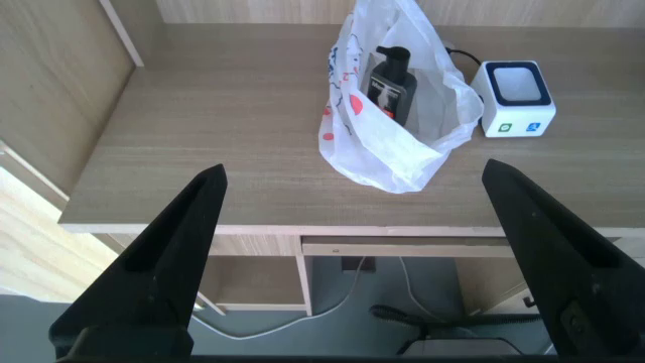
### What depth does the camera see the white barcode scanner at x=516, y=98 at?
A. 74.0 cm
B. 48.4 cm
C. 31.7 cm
B

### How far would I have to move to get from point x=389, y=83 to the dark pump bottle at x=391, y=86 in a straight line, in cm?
0.5 cm.

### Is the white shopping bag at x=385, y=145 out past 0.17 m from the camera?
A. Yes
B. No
A

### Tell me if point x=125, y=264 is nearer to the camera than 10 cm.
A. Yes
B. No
A

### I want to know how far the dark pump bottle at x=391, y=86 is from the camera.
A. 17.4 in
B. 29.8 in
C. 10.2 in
A

